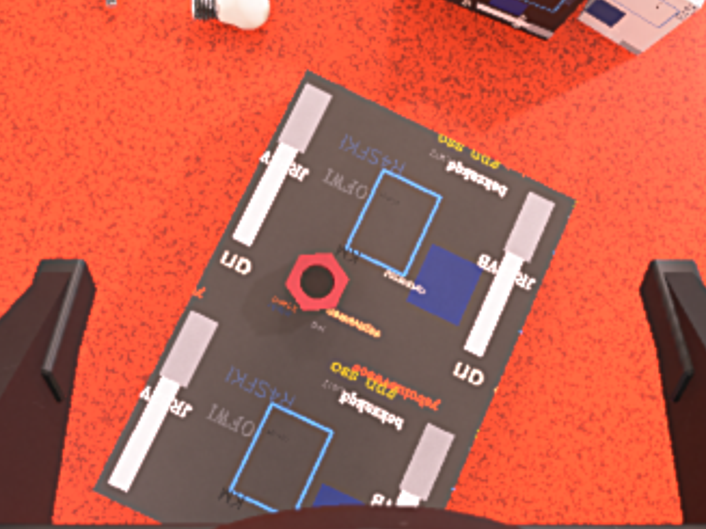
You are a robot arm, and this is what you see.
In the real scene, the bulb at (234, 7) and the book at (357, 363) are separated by 7.6 inches, point to point.
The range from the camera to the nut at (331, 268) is 15.0 inches.
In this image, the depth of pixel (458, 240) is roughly 15.7 inches.
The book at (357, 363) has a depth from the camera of 15.4 inches.
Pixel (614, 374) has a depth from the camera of 17.2 inches.
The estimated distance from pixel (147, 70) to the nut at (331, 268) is 6.0 inches.
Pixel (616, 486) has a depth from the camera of 17.0 inches.
